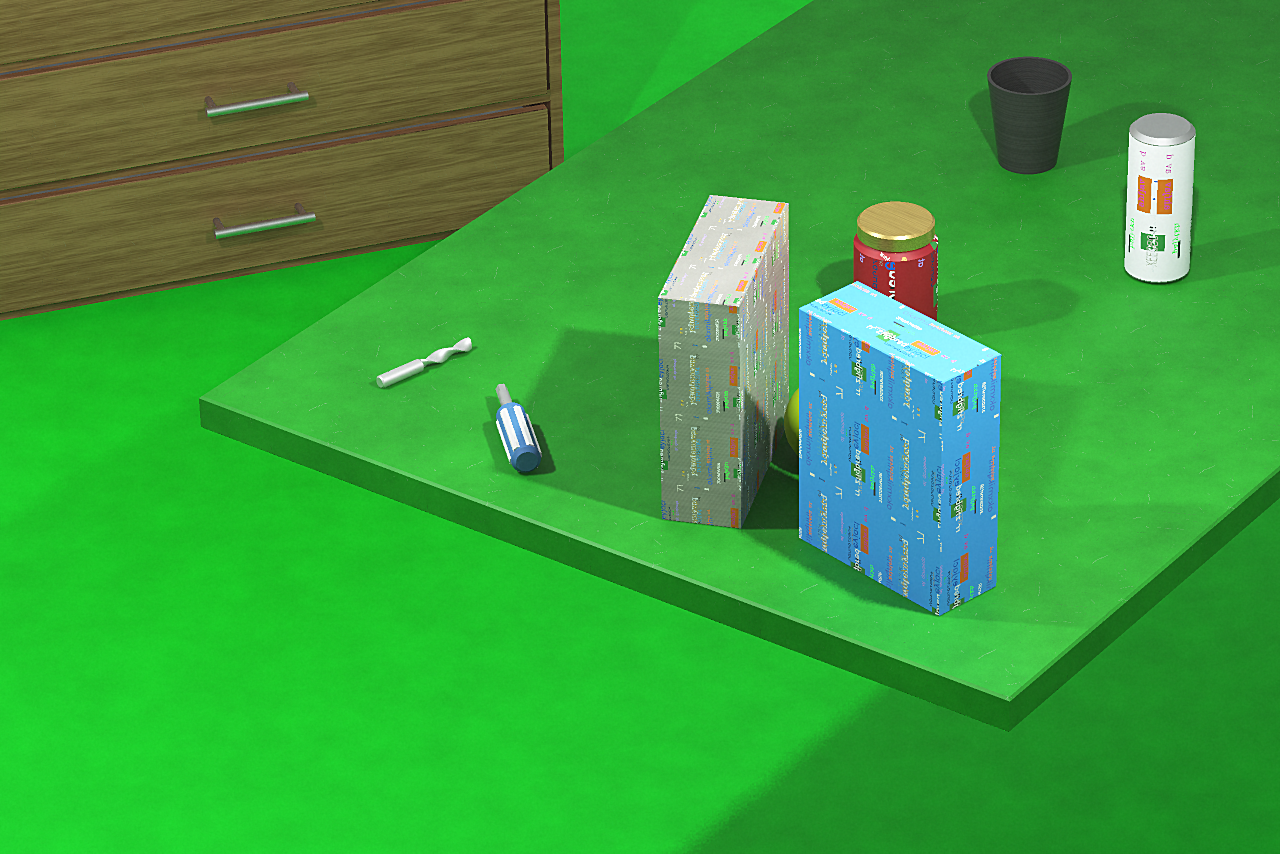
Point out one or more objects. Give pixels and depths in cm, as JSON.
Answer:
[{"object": "can", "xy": [1159, 198], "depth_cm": 410.9}, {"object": "cup", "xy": [1028, 112], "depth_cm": 428.2}]

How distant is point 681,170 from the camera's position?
4339 millimetres

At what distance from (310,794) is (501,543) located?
18.61 inches

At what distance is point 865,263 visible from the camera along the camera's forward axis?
13.271ft

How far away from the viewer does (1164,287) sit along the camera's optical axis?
415.0 cm

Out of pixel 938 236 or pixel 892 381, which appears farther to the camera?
pixel 938 236

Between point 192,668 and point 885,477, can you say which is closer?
point 885,477

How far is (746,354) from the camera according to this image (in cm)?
378.7

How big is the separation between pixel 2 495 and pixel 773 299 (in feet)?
5.32

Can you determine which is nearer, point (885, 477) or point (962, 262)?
point (885, 477)

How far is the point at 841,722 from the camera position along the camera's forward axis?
4.90 meters

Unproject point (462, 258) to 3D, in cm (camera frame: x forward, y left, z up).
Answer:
(421.2, 14.7, 13.9)

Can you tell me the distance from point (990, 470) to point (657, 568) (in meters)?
0.27

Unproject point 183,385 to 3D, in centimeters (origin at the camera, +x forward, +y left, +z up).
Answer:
(547.3, 49.0, 4.5)

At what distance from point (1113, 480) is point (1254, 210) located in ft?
1.49

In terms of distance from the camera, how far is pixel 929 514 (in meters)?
3.70

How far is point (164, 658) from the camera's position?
16.452ft

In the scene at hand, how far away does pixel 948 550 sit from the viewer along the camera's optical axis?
371.0 centimetres
